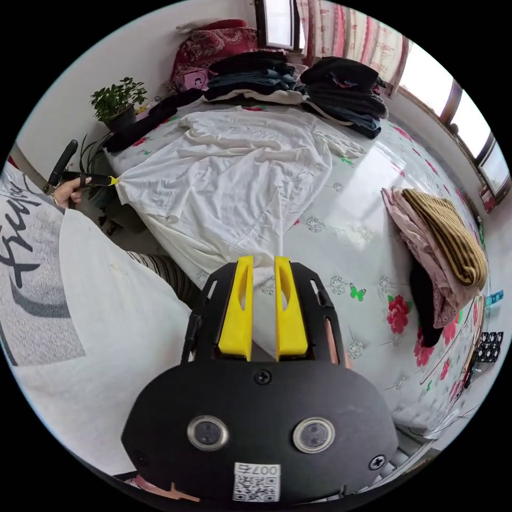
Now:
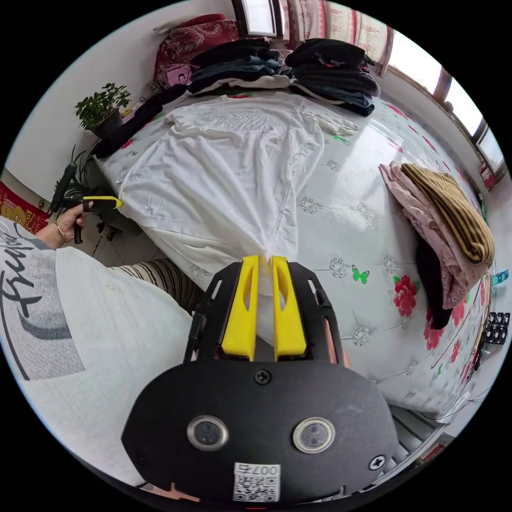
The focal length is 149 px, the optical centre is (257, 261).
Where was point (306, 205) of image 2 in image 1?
[311, 224]
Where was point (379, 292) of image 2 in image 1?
[374, 309]
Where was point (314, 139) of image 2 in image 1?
[323, 160]
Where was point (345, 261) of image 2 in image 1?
[344, 279]
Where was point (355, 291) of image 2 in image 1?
[352, 308]
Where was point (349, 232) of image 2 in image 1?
[349, 252]
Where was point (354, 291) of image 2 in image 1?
[351, 308]
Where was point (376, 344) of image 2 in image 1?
[368, 358]
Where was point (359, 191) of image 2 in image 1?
[360, 213]
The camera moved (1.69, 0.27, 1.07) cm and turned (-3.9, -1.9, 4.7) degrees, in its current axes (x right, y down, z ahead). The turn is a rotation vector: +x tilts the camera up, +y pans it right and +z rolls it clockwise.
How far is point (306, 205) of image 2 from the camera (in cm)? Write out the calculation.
In image 1: (311, 224)
Lens distortion: small
Without the rotation = (311, 224) rotated by (3.9, 1.9, -4.7) degrees = (314, 208)
Disparity in x = 314 - 306 = 8 px, too small to triangulate
Depth by eye ≈ 24.4 cm
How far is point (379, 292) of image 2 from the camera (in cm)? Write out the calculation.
In image 1: (374, 309)
Lens distortion: too large to triangulate
Depth by eye ≈ 20.4 cm
